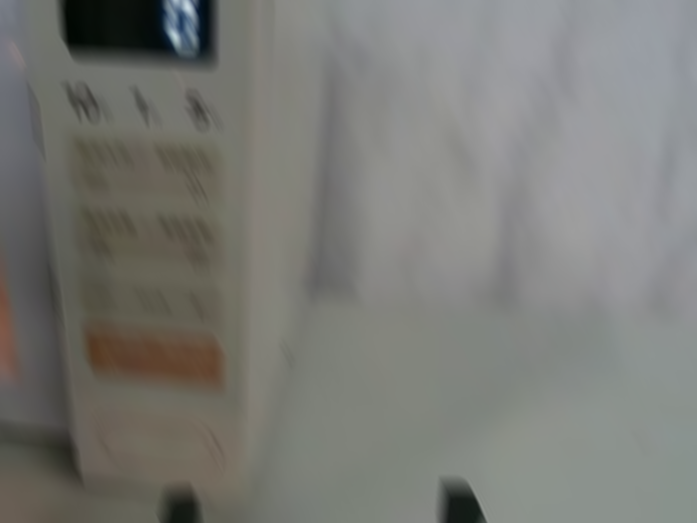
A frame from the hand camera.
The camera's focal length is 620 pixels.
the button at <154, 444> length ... 6 cm
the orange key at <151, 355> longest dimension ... 6 cm
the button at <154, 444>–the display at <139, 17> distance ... 18 cm
